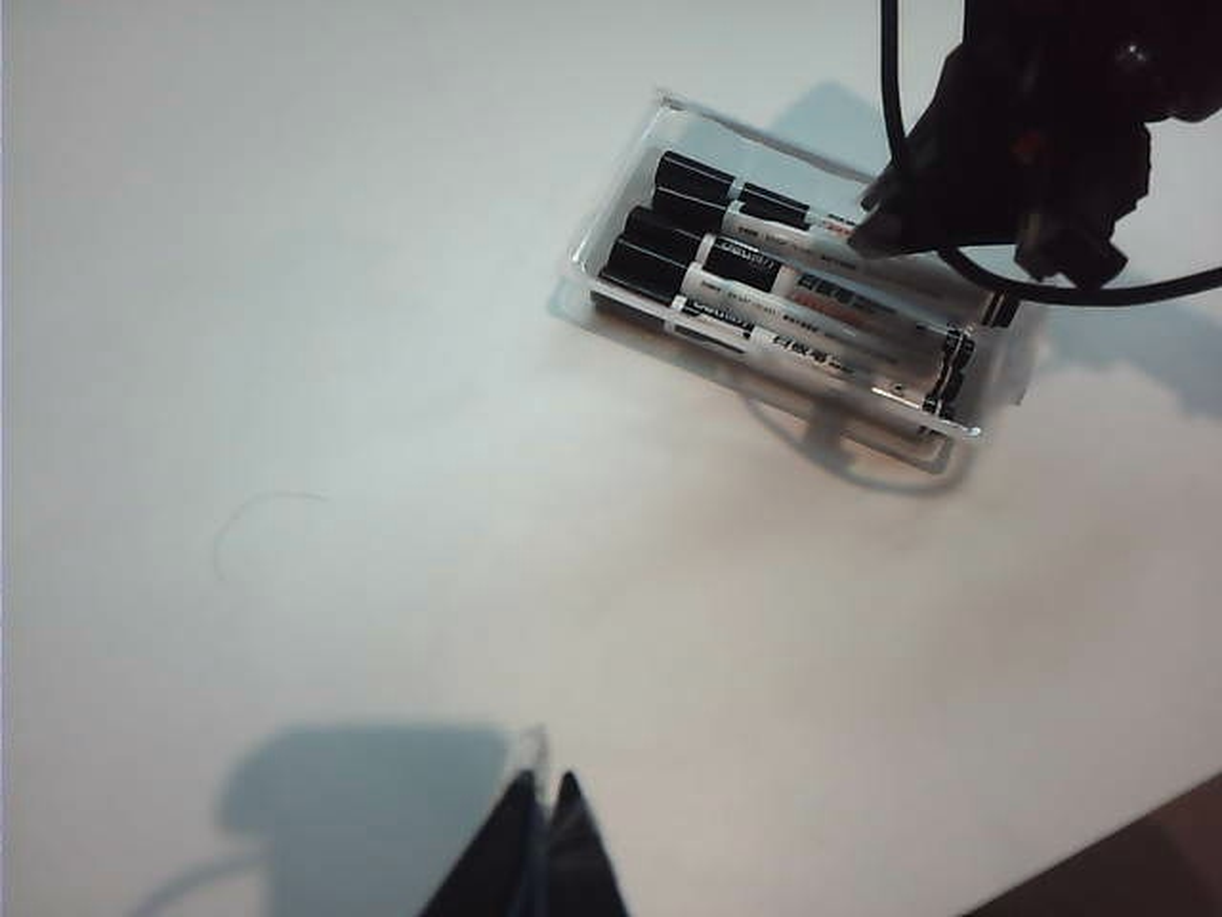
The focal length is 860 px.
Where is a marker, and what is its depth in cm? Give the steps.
Pixel: (930, 342)
Opposite edges: (627, 223), (969, 356)
Size in pixels = √((969 - 627)² + (356 - 223)²) = 367 px
True size ≈ 14.1 cm
Depth = focal length · true size / size in pixels = 860 · 14.1 / 367 = 33.0 cm
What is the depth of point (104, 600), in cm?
28.7
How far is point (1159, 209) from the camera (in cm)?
38.7
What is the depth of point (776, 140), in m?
0.357
